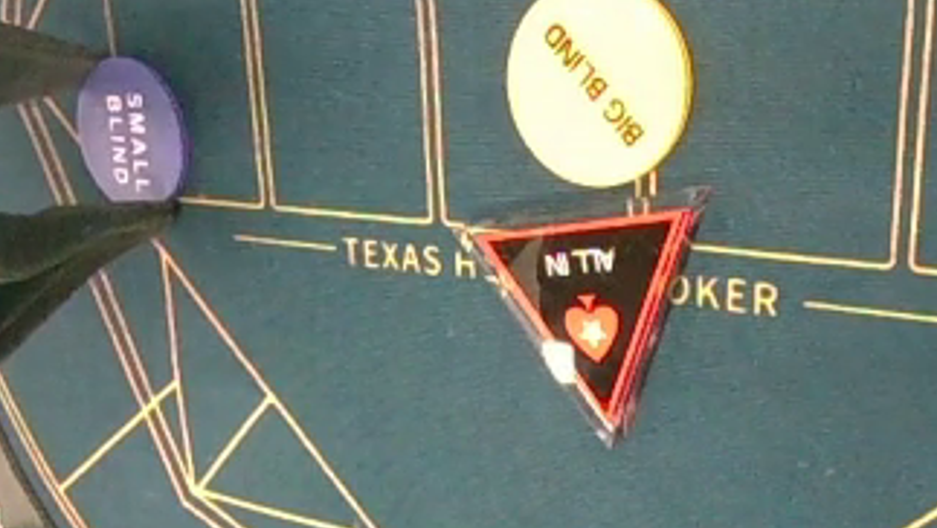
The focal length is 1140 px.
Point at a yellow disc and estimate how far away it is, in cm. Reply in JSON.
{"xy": [601, 76], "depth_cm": 26.8}
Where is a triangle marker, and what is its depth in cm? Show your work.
Pixel: (581, 279)
Edges: (583, 212), (618, 436)
Size in the image = sqrt((618 - 583)^2 + (436 - 212)^2) = 227 px
Actual size: about 5.7 cm
Distance from the camera = focal length * actual size / size in the image = 1140 * 5.7 / 227 = 28.6 cm
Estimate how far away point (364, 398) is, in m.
0.343
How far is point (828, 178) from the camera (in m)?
0.250
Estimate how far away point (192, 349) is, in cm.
37.7
